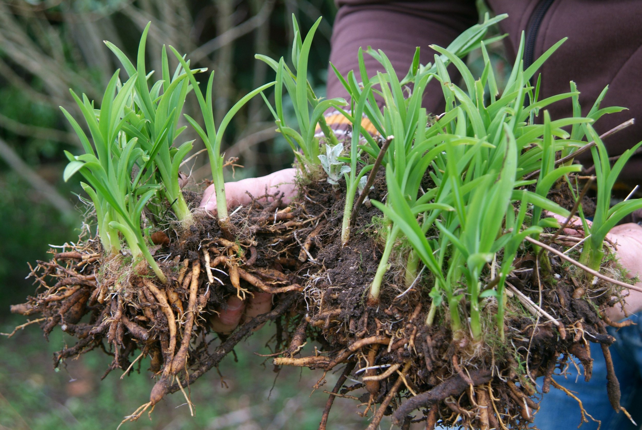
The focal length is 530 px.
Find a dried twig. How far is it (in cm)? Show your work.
Location: (370, 179)
Edges: (350, 224), (389, 136)
Span in pixels = √((389 - 350)² + (224 - 136)²) = 96 px
True span ≈ 5.9 cm
Distance = focal length · true span / span in pixels = 530 · 5.9 / 96 = 32.6 cm
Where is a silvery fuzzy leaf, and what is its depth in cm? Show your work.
Location: (333, 163)
Edges: (331, 146), (336, 184)
Span in pixels = √((336 - 331)² + (184 - 146)²) = 38 px
True span ≈ 2.7 cm
Distance = focal length · true span / span in pixels = 530 · 2.7 / 38 = 37.7 cm
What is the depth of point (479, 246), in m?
0.27
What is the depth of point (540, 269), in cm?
32.8
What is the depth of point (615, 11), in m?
0.40
